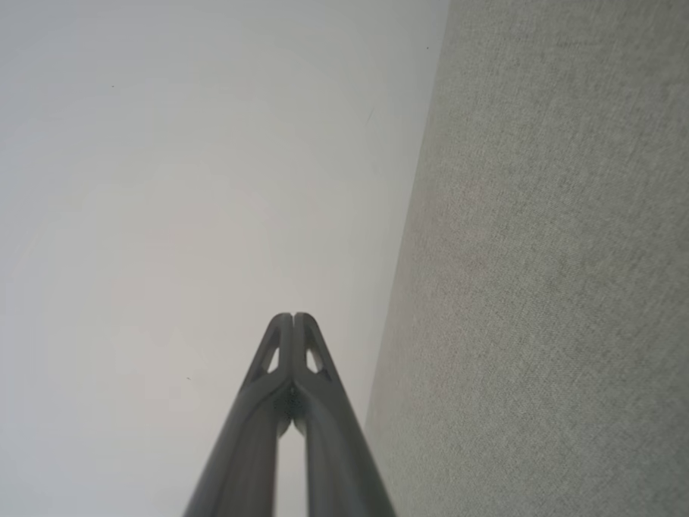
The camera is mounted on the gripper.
Let me know whether the surface at <49, 374> is farther from the camera than 30 centimetres.
Answer: Yes
Looking at this photo, what's the depth of the surface at <529, 182> (cm)?
Answer: Approximately 20.2 centimetres.
Are the camera and the surface at <377, 114> less than 20 centimetres apart?
Answer: No
What depth does the camera see the surface at <520, 235> at (cm)?
Answer: Estimated at 20.9 centimetres.
Range to the surface at <450, 384> (cm)?
Answer: I'd estimate 28.5 centimetres.
Camera-to-surface at <39, 180> range (cm)?
Answer: I'd say 42.5 centimetres.
What depth does the camera see the surface at <72, 52> at (cm)?
Answer: I'd say 39.0 centimetres.
